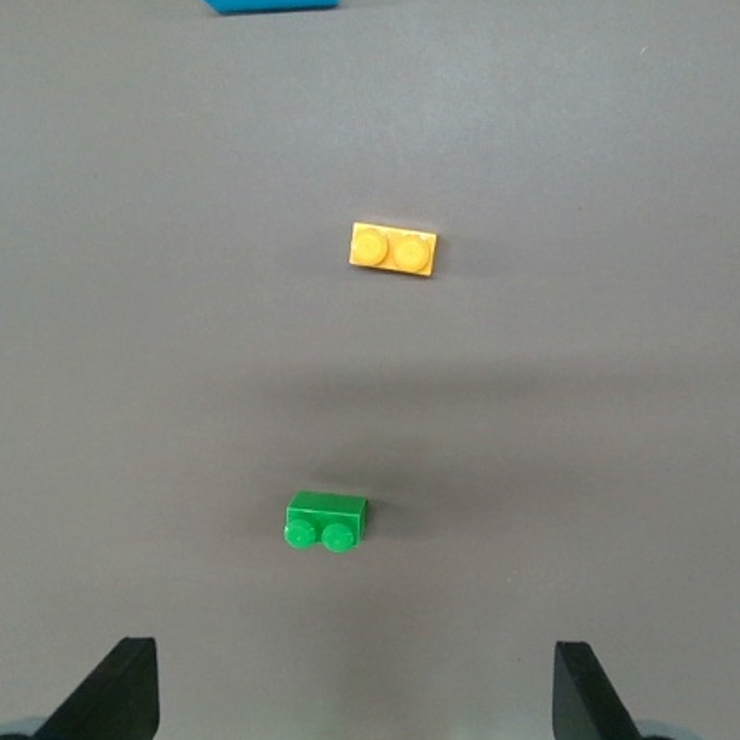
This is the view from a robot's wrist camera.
1. How far away along the pointing direction is the yellow block from the gripper fingertips? Round it.
35cm
